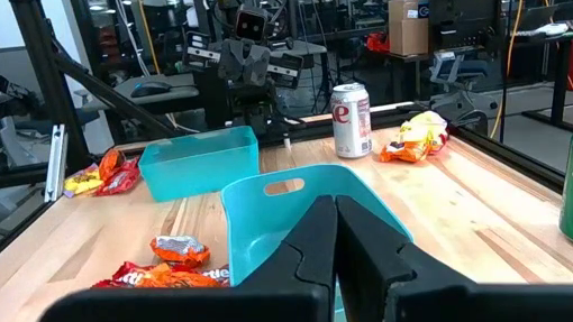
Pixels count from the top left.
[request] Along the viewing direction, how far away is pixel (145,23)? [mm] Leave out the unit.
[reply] 3232
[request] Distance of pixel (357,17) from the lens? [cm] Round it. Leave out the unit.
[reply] 334
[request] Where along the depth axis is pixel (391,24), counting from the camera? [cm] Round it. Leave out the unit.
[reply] 252
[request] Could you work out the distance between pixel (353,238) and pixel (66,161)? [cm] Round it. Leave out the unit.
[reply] 78
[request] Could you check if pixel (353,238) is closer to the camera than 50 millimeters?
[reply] No
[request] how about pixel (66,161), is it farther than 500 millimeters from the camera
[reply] Yes
